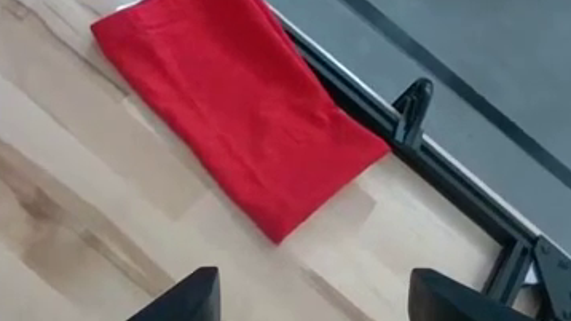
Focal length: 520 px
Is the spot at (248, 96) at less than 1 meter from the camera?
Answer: yes
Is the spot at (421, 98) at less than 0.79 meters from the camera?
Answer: yes
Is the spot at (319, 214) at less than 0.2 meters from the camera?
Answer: no
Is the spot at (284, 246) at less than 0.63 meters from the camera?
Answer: yes
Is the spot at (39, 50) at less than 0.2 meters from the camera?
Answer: no
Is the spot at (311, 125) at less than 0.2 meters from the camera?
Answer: no
